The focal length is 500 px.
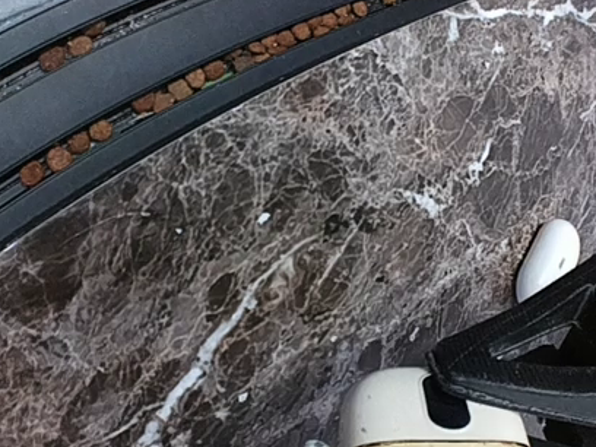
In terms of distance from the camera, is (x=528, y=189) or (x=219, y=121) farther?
(x=528, y=189)

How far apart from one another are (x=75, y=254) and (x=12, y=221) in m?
0.023

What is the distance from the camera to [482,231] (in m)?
0.265

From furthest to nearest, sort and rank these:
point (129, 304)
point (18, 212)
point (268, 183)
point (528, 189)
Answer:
point (528, 189) > point (268, 183) > point (129, 304) > point (18, 212)

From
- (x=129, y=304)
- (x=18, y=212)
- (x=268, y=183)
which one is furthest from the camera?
(x=268, y=183)

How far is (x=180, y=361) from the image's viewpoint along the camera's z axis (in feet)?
0.570

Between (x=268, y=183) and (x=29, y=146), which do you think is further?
(x=268, y=183)

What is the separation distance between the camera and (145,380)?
166mm

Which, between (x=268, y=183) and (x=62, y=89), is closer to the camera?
(x=62, y=89)

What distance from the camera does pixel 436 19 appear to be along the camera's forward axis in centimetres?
23.2

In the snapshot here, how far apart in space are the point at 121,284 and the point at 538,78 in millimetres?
273

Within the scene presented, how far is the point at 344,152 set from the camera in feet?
0.678

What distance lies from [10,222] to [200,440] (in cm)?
10.8

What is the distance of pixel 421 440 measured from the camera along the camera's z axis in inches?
4.40

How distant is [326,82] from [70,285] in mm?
124

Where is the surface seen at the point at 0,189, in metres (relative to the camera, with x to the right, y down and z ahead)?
(-0.093, -0.012, 0.138)

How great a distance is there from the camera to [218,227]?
0.178 meters

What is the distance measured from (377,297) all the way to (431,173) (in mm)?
66

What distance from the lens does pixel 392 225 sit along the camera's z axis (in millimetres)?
226

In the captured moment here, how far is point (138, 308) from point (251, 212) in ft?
0.178

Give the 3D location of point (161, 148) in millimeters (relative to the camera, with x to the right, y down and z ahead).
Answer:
(-46, -26, 165)

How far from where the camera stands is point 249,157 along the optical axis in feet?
0.600

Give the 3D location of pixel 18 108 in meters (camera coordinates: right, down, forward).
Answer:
(-0.087, -0.037, 0.137)
